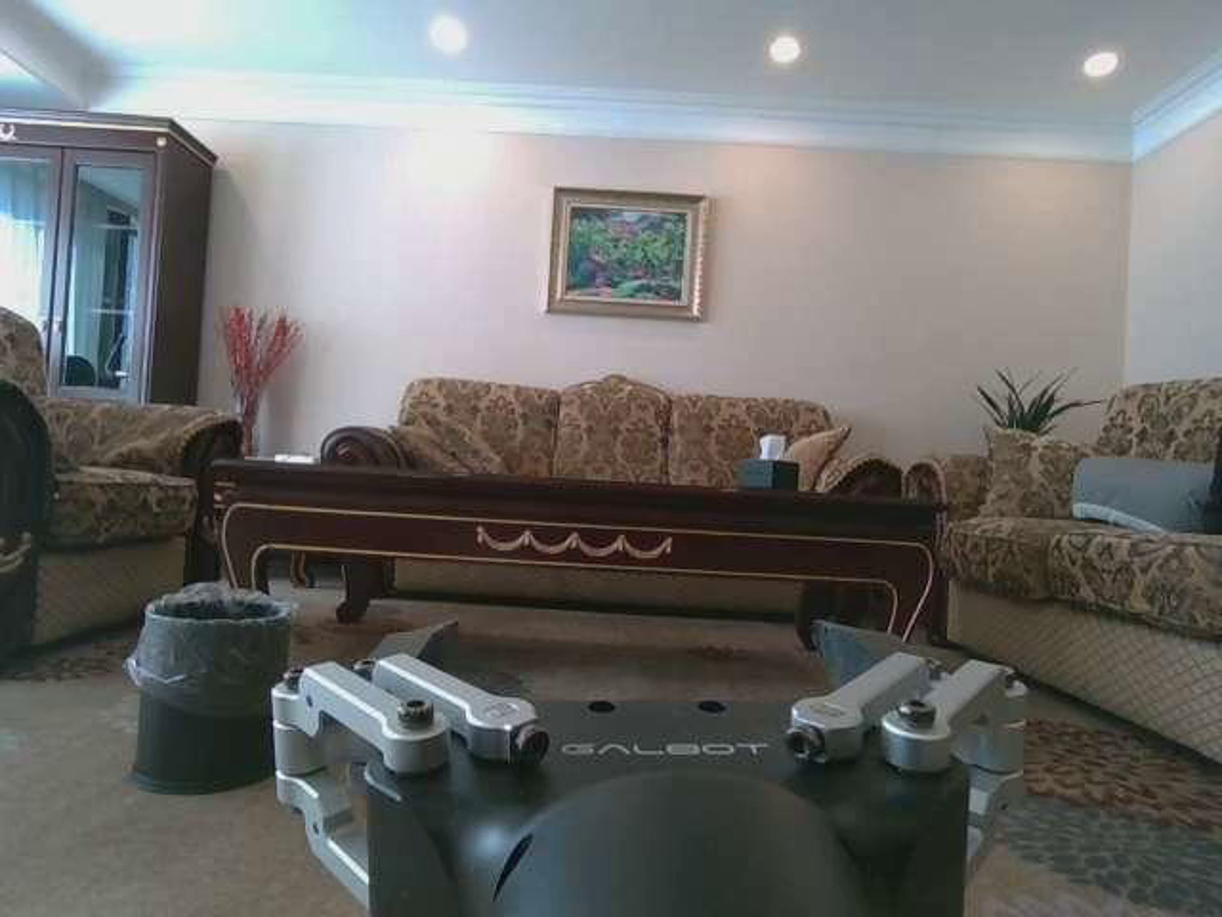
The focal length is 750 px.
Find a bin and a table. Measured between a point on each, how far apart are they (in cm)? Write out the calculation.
Bin: pixel (212, 690), depth ≈ 108.1 cm
Table: pixel (575, 537), depth ≈ 165.7 cm
Difference in the image plane ≈ 53.7 cm
Depth difference = 165.7 - 108.1 = 57.6 cm
Distance = √(difference in the image plane² + depth difference²) = √(53.7² + 57.6²) = 78.7 cm
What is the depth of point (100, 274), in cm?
335.6
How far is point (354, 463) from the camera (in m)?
2.601
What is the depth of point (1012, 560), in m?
1.911
